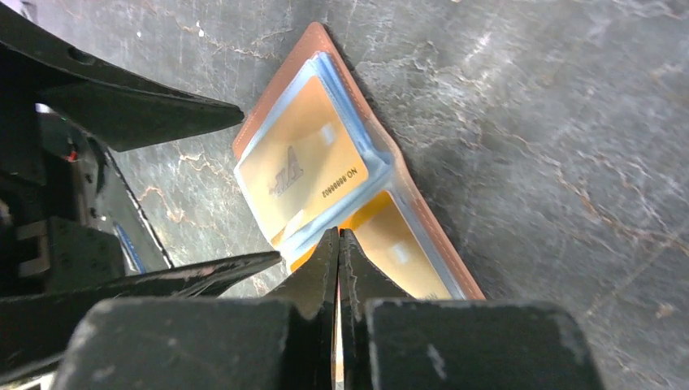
[request] quick q: the spot at pixel (633,162) under 20 cm from the cam? (yes/no)
[reply] Yes
[request] quick q: the spot at pixel (26,162) under 30 cm from the cam? (yes/no)
[reply] Yes
[request] quick q: the spot at pixel (320,32) under 30 cm from the cam? (yes/no)
[reply] Yes
[request] quick q: the spot at pixel (652,88) under 5.3 cm from the cam? (yes/no)
[reply] No
[request] quick q: the spot at pixel (67,313) under 30 cm from the cam? (yes/no)
[reply] Yes
[request] quick q: the spot at pixel (341,123) under 10 cm from the cam? (yes/no)
[reply] No
[request] Report the depth value at the spot at pixel (257,181). I need it in cm. A rough figure will do.
[reply] Roughly 21 cm
[request] What's the straight distance from the spot at pixel (652,88) over to the spot at pixel (26,162) (cm)? A rough figure will do.
[reply] Roughly 22 cm
